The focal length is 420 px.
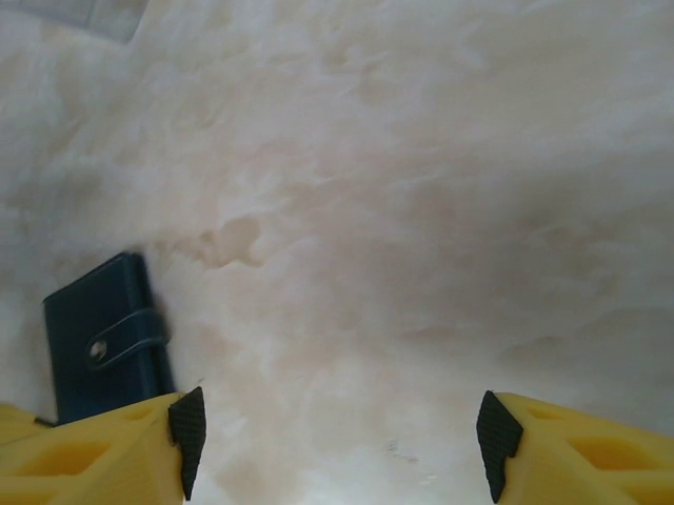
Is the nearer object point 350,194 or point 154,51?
point 350,194

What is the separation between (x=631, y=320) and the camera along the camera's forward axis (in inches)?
5.39

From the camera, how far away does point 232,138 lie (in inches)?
9.13

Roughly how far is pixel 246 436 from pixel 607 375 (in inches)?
5.92

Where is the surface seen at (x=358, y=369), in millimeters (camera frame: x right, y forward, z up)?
(9, 175, -48)

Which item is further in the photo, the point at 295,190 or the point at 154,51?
the point at 154,51

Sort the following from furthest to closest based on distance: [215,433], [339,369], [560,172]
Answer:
1. [215,433]
2. [339,369]
3. [560,172]

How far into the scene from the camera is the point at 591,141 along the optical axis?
152 millimetres

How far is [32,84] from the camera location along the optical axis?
1.130 feet

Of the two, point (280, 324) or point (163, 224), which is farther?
point (163, 224)

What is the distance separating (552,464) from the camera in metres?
0.065

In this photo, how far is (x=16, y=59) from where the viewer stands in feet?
1.198

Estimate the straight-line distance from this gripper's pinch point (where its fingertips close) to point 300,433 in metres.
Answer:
0.099

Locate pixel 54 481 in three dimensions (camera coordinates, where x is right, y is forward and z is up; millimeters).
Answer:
(-40, 58, -32)

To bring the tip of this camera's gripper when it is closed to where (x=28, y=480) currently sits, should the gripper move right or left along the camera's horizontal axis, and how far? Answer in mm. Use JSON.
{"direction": "left", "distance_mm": 44}

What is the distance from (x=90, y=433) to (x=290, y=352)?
12.3 centimetres

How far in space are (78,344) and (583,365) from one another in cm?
25.0

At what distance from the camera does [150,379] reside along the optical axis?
0.685 ft

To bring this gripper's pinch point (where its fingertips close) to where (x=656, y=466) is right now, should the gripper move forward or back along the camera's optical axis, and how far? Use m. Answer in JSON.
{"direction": "back", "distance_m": 0.031}

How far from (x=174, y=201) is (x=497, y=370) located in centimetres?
19.5

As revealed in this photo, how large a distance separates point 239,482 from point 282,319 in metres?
0.077

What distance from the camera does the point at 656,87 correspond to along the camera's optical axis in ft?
0.479

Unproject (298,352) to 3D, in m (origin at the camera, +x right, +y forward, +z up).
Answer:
(-0.018, 0.189, -0.044)

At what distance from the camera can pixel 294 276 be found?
0.198 meters

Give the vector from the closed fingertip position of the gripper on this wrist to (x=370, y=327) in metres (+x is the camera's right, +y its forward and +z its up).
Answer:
(0.013, 0.083, 0.005)

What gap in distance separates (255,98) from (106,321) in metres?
0.148

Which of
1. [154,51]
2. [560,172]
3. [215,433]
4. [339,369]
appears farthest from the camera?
[154,51]
